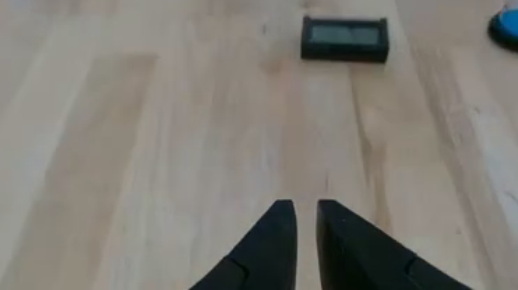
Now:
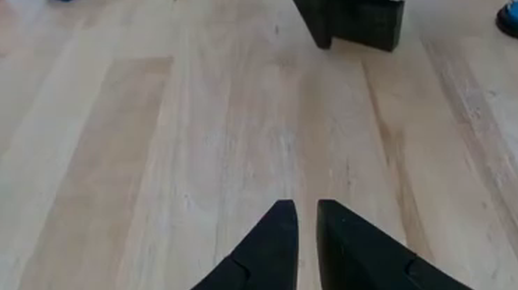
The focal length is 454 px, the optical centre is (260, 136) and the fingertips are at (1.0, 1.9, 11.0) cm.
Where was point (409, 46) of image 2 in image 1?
[397, 53]
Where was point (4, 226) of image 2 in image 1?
out of view
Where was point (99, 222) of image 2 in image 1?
[77, 232]
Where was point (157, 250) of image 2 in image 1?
[133, 262]
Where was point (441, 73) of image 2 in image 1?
[427, 84]
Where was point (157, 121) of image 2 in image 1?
[138, 126]
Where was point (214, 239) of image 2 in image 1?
[190, 253]
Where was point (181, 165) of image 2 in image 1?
[161, 175]
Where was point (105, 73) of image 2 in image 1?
[87, 69]
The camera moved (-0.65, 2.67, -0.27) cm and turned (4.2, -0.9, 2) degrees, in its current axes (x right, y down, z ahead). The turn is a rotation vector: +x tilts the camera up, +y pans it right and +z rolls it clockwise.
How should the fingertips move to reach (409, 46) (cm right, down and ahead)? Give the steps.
Same point in image 1: (397, 53)
Lens distortion: small
Without the rotation = (397, 53) rotated by (-4.2, 0.9, -2) degrees = (401, 82)
Shift in y = 82 − 46 = 36 px
Pixels from centre = 82 − 136 = -54 px
Depth = (focal length × move down − pixels from centre × move ahead) ÷ shift = (454 × 2.67 − (-54) × (-0.27)) ÷ 36 = (1212.18 − 14.58) ÷ 36 = 1197.6 ÷ 36 = 33.3 cm
Right of the camera = (x − centre x) × depth ÷ focal length = (409 − 260) × 33.3 ÷ 454 = 10.9 cm
Down from the camera = (y − centre y) × depth ÷ focal length = (46 − 136) × 33.3 ÷ 454 = -6.6 cm
From the fingertips = (right, down, depth) − fingertips = (10.9, -6.6, 33.3) − (1.0, 1.9, 11.0) = (9.9, -8.5, 22.3) cm
If I closed now, would that point be between the fingertips? no
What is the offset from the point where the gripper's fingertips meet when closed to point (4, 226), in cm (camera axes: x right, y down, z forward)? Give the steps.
Same point in image 1: out of view, so can't triangulate
Estimated depth ≈ 24.1 cm
Right of the camera = (x − centre x) × depth ÷ focal length = (4 − 260) × 24.1 ÷ 454 = -13.6 cm
Down from the camera = (y − centre y) × depth ÷ focal length = (226 − 136) × 24.1 ÷ 454 = 4.8 cm
From the fingertips = (right, down, depth) − fingertips = (-13.6, 4.8, 24.1) − (1.0, 1.9, 11.0) = (-14.6, 2.9, 13.1) cm
If I closed now, would that point be between the fingertips? no
